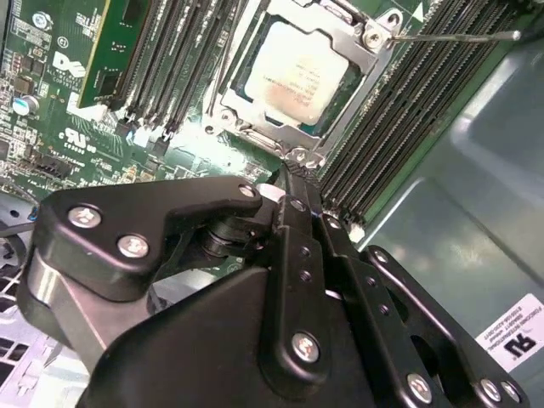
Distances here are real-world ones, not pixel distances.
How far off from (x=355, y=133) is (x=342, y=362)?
0.14 metres

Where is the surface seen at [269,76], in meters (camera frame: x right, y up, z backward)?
(-0.001, 0.063, -0.169)

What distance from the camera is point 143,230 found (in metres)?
0.07

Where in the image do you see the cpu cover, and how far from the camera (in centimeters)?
(360, 42), 16.7 centimeters

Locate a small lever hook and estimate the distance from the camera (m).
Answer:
(308,155), 0.193 m

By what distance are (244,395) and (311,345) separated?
0.01 m

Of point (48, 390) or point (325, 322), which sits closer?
point (325, 322)

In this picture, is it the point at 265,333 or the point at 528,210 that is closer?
the point at 265,333

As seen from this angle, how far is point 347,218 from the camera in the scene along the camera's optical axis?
0.672 feet

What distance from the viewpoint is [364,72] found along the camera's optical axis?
0.561 ft

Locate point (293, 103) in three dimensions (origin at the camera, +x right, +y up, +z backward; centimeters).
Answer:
(1.2, 5.2, -17.6)

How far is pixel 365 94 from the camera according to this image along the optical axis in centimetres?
18.1

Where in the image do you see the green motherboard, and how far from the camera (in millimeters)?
(68, 128), 186 millimeters

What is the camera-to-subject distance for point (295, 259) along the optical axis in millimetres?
87

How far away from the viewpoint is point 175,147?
0.19 meters

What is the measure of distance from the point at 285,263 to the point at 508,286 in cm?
9.8

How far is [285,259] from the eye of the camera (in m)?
0.09

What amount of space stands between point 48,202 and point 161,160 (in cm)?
13.4

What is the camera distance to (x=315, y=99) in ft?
0.57

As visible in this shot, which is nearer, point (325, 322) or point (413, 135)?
point (325, 322)
